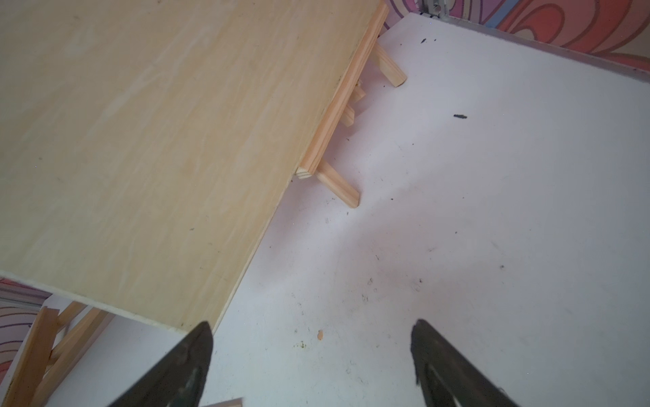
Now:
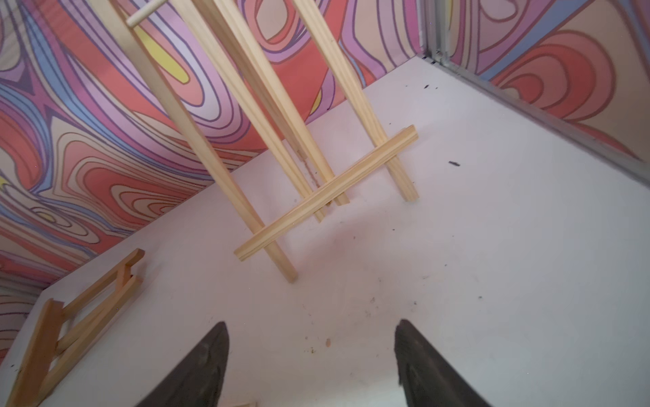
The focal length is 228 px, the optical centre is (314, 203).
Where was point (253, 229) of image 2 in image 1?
hidden
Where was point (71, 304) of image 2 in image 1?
[65, 311]
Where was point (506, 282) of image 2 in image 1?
[534, 245]
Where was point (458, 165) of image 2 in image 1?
[465, 117]
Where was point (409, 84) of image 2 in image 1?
[404, 42]
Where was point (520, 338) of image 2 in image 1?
[559, 314]
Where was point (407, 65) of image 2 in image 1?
[400, 24]
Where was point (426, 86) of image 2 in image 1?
[423, 41]
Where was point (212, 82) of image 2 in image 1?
hidden
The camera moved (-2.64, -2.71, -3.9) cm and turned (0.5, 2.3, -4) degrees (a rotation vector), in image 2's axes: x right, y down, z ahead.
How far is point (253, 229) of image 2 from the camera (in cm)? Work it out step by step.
Same point in image 1: hidden, so can't triangulate
Depth by eye ≈ 26.9 cm
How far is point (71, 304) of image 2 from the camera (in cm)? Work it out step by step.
Same point in image 1: (65, 311)
Lens distortion: small, but non-square pixels can throw off triangulation
Depth by eye ≈ 48.3 cm
